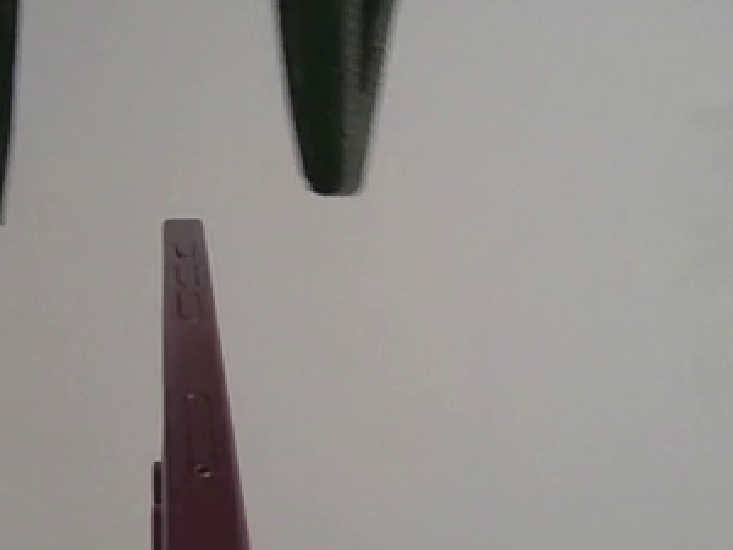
Pixel (550,512) has a depth from the camera of sixty-one centimetres.
The distance from the camera to pixel (269,218) is fifty-nine centimetres.
Between pixel (485,55) and pixel (607,221), the distance is twelve centimetres.
The estimated distance from pixel (384,30) to pixel (260,177) is forty-two centimetres.
